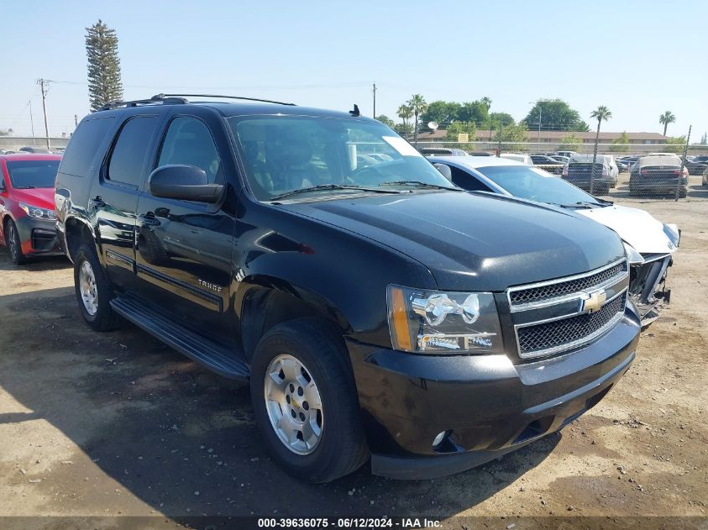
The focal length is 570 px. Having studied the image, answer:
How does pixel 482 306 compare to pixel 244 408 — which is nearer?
pixel 482 306

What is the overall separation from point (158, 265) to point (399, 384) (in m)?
2.37

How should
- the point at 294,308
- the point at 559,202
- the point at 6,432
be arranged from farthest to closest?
the point at 559,202
the point at 6,432
the point at 294,308

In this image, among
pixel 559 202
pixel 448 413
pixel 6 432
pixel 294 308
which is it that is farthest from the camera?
pixel 559 202

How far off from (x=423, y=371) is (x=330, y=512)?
3.24 feet

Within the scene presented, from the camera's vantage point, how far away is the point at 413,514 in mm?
2816

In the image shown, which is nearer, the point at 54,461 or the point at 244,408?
the point at 54,461

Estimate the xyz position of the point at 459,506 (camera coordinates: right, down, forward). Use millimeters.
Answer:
(535, 1222, 2885)

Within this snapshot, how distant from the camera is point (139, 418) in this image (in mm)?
3770

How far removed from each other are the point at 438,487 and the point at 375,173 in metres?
2.06

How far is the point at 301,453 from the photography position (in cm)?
297

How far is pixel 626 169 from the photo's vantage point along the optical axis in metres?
42.0

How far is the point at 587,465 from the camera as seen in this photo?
10.8 ft

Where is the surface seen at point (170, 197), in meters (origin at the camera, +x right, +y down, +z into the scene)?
(-1.08, -0.40, 3.38)

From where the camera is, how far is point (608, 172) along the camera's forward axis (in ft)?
64.9

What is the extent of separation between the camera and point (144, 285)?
437 cm

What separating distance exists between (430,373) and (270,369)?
104 centimetres

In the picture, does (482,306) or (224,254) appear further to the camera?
(224,254)

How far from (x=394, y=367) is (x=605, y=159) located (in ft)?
66.9

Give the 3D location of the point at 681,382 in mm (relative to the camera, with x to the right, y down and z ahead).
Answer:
(2548, 915, 4441)

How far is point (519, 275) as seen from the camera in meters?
2.55

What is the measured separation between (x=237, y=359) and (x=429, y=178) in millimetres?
1906

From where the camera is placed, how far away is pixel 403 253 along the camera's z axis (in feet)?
8.32
